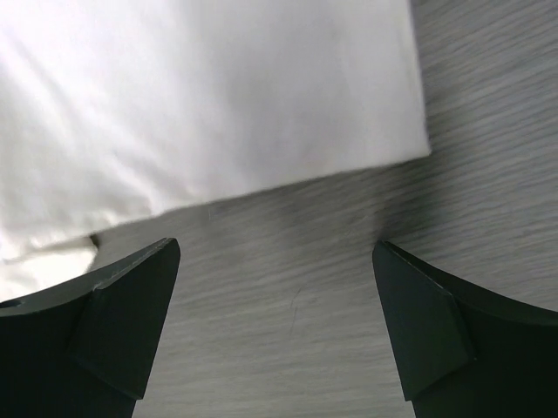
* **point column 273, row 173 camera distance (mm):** 151
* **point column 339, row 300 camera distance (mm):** 168
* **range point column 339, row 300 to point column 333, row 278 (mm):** 13
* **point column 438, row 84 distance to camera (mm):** 120
